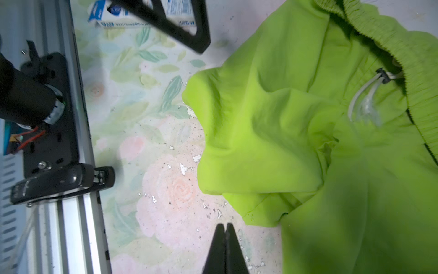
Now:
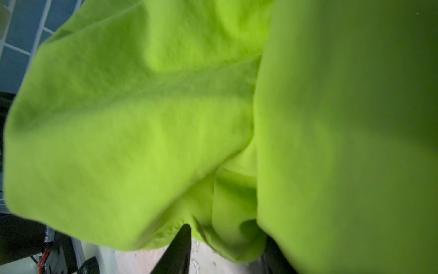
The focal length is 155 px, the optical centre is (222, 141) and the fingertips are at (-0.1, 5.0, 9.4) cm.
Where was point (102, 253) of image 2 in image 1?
[125, 170]
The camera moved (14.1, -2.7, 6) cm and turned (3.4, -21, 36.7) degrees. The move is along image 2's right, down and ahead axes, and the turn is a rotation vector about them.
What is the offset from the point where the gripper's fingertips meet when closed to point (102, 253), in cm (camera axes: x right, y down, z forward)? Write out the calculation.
Match in image 1: (125, 170)
Lens distortion: small
Corrected for the turn = (125, 170) rotated by (-3.4, 21, -36.7) degrees = (221, 206)
Parallax in x = 221 − 102 = 119 px
Pixels from centre = 221 − 222 = -1 px
Depth = (focal length × move right − pixels from centre × move ahead) ÷ parallax = (155 × 14.1 − (-1) × 6) ÷ 119 = (2185.5 − (-6)) ÷ 119 = 2191.5 ÷ 119 = 18.4 cm
Right of the camera ≈ -14.3 cm
Down from the camera ≈ 12.4 cm
Offset = (right, down, depth) − fingertips = (-14.3, 12.4, 18.4) − (-0.1, 5.0, 9.4) = (-14.2, 7.4, 9.0) cm
If I closed now, would that point be between the fingertips? no
